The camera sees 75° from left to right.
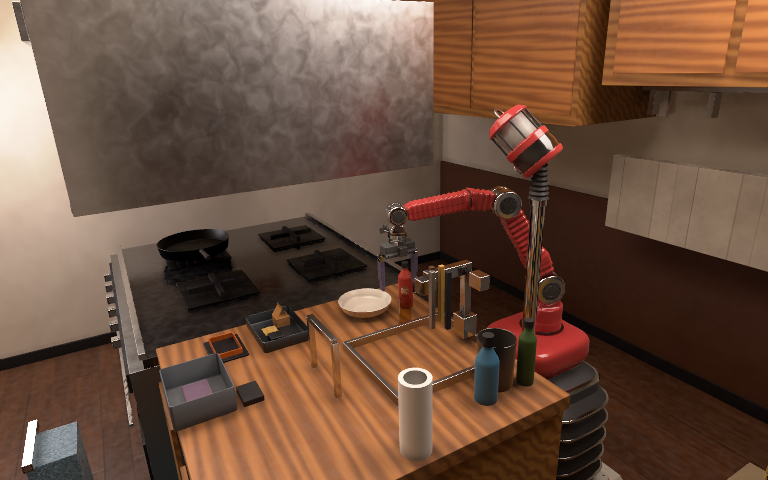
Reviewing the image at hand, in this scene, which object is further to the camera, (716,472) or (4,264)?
(4,264)

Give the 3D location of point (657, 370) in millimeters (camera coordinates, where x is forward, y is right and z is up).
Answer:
(3133, 1727, -824)

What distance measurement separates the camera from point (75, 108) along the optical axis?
147.2cm

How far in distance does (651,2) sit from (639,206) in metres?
1.099

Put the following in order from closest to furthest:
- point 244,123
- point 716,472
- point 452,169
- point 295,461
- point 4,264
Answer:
point 295,461, point 244,123, point 716,472, point 4,264, point 452,169

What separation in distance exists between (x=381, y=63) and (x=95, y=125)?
102.0 cm

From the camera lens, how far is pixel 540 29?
8.363 ft

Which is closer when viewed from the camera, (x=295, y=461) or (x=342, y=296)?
(x=295, y=461)

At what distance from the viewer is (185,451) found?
1.323 metres

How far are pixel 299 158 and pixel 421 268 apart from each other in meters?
3.106

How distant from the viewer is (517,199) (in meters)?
1.799

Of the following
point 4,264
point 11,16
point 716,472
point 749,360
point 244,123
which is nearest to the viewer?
point 244,123

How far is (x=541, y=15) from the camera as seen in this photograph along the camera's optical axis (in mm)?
2527

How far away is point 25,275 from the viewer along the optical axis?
3.299 meters

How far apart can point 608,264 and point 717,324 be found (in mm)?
727

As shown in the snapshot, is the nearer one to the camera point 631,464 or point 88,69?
point 88,69

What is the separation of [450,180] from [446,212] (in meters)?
2.940

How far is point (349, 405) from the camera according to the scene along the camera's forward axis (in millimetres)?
1483

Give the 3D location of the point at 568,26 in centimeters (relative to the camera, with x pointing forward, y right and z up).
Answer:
(240.2, 89.3, 103.4)

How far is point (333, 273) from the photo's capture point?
2460mm

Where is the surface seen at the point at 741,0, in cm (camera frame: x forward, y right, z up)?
(177.6, 128.0, 85.7)

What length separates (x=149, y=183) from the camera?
5.340 feet

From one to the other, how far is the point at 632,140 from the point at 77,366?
3918mm
